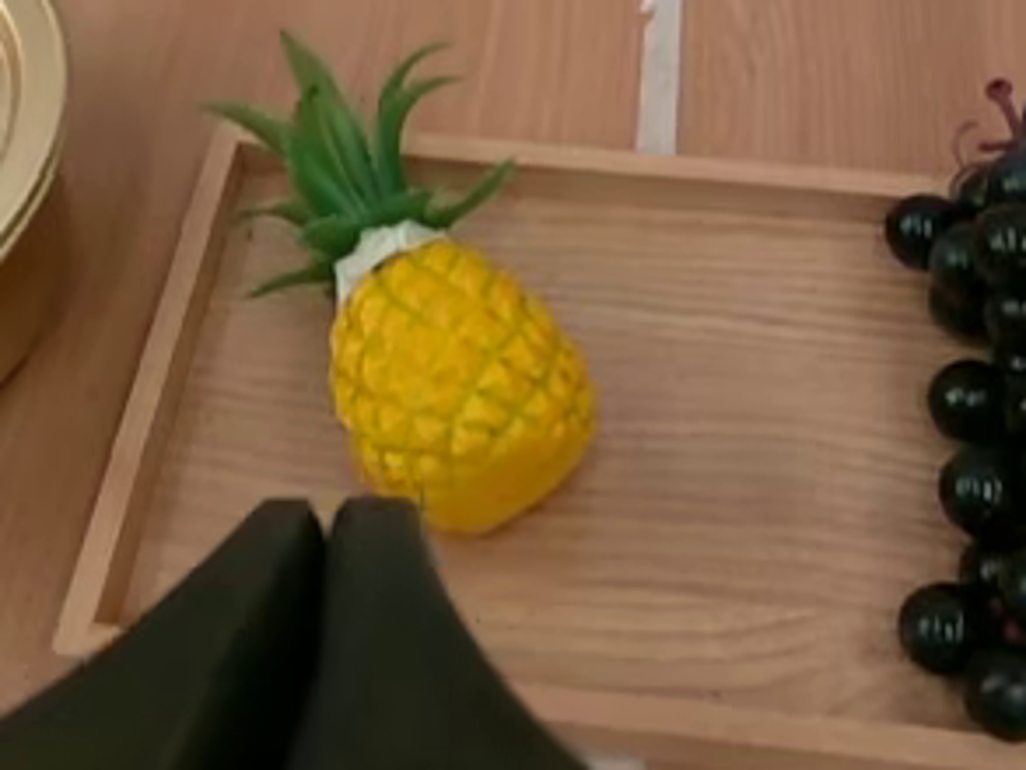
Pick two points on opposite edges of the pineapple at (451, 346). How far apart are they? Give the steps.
Real size ≈ 11.9 cm
Endpoints: (299, 90), (542, 499)
Apparent size = √((542 - 299)² + (499 - 90)²) = 476 px
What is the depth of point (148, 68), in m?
0.451
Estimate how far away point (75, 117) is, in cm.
44.0
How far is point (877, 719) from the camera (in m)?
0.312
